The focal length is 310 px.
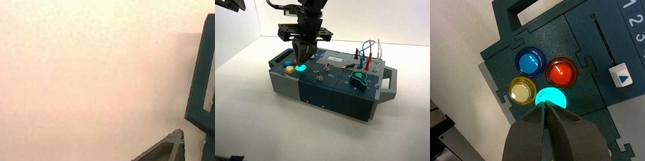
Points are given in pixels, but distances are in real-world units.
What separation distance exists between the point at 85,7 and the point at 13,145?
0.640 ft

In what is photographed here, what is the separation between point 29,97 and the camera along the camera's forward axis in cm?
41.3

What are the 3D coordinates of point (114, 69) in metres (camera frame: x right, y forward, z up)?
(0.011, 0.411, 0.014)

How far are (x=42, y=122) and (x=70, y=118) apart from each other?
34 millimetres

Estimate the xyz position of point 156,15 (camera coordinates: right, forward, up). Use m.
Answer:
(0.068, 0.422, 0.089)

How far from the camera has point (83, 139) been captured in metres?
0.39

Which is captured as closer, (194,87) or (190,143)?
(194,87)

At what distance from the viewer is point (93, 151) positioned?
39.0 centimetres

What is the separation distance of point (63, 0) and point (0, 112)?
0.532ft

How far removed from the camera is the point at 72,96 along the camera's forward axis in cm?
40.9

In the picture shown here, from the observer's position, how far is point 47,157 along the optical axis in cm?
39.4

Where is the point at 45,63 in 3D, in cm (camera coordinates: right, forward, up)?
(-7.4, 42.1, 2.1)

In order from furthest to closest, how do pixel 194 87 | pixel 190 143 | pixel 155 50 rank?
pixel 155 50 > pixel 190 143 > pixel 194 87

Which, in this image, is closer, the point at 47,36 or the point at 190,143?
the point at 190,143

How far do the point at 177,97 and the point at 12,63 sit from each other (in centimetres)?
21.1

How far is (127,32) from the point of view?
421mm

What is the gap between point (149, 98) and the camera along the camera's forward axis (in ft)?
1.30

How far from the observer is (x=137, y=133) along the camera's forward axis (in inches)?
15.32

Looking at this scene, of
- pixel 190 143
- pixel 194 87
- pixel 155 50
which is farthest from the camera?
pixel 155 50

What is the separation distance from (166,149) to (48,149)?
0.31 metres

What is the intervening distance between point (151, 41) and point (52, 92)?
5.56 inches

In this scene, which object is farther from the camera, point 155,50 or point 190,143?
point 155,50

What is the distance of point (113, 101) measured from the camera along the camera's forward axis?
402 millimetres
